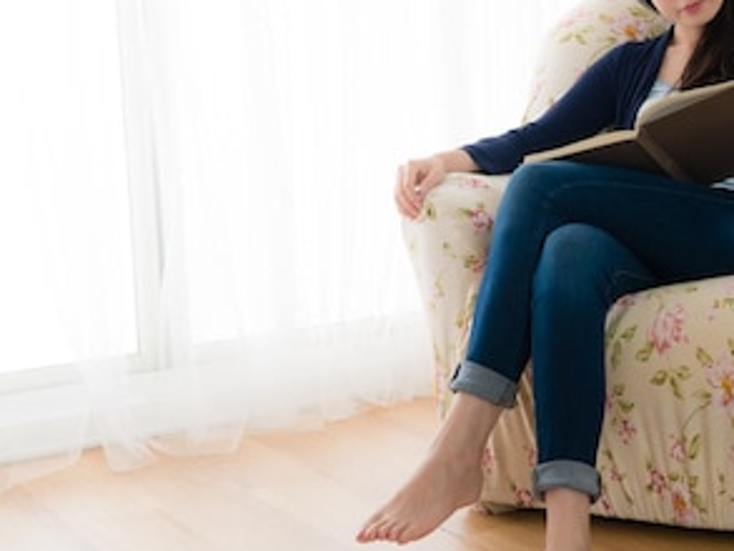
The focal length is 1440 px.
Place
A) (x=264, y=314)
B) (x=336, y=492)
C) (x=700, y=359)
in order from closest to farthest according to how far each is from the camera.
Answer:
(x=700, y=359), (x=336, y=492), (x=264, y=314)

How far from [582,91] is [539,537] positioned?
778 millimetres

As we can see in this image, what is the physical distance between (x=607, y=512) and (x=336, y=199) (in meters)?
1.13

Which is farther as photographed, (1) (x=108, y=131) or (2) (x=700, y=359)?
(1) (x=108, y=131)

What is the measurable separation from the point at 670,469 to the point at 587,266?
0.35 meters

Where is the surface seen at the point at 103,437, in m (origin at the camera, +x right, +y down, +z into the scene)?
(-0.51, 0.31, 2.89)

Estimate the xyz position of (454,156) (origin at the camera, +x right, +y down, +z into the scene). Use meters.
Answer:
(0.15, -0.20, 2.44)

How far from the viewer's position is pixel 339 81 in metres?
3.15

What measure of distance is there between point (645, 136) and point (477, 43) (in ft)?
4.60

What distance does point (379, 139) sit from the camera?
3.22 meters

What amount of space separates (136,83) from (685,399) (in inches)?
56.0

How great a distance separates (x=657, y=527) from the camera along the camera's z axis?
7.53 ft

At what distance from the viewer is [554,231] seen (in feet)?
7.01

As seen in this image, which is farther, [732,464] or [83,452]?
[83,452]

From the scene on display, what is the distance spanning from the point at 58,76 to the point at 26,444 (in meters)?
0.73

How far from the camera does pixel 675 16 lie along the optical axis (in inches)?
92.3

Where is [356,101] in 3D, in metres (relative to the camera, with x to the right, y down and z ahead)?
(-0.02, -0.38, 3.18)

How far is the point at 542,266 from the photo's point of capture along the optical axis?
82.3 inches

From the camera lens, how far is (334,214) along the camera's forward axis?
10.4 ft

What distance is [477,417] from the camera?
2.09 m

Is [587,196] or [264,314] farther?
[264,314]

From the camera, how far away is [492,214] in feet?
7.68

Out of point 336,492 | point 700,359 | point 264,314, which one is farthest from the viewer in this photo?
point 264,314
